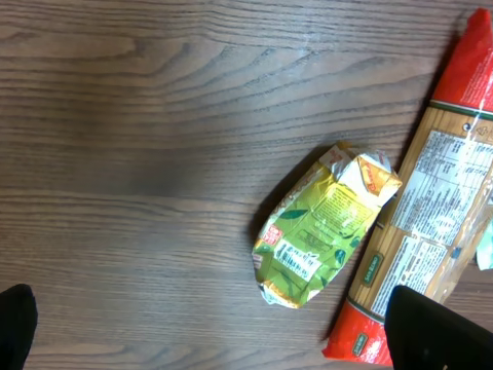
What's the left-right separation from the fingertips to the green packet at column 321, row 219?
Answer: That's 8.5 centimetres to the right.
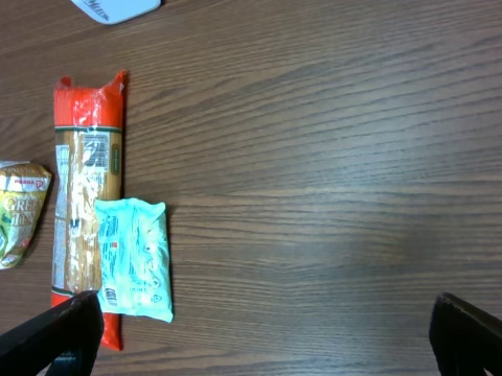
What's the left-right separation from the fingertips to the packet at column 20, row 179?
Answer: That's 28.6 centimetres to the left.
